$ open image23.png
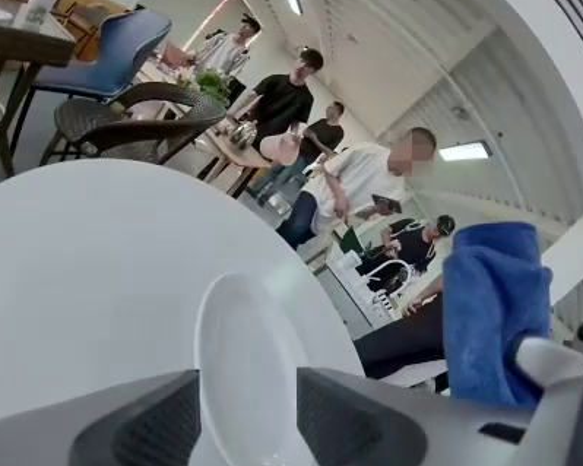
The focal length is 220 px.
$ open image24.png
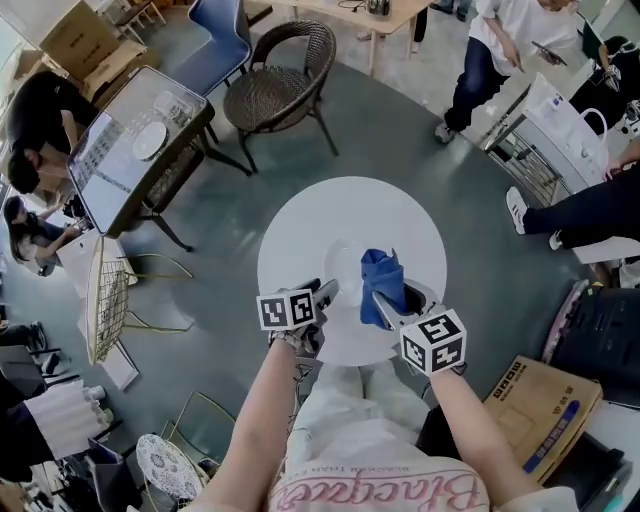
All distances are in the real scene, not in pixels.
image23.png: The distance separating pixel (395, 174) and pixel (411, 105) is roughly 3.08 m.
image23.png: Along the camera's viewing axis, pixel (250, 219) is 0.33 m out.
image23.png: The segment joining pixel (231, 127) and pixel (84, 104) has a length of 1.11 m.
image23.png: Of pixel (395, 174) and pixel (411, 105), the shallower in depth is pixel (395, 174).
